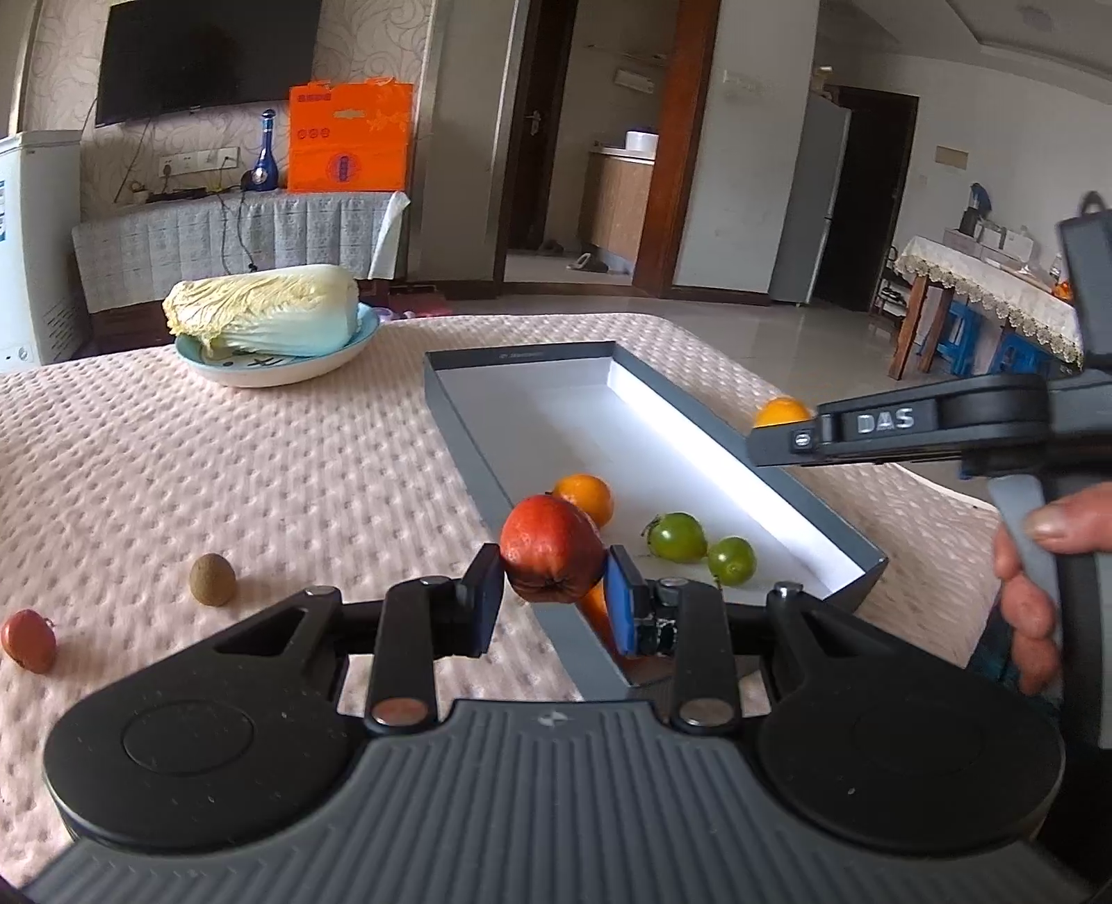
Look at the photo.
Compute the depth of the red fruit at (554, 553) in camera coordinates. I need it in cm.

~13.9cm

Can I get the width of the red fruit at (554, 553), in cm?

~3.0cm

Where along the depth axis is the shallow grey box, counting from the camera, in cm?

~39.4cm

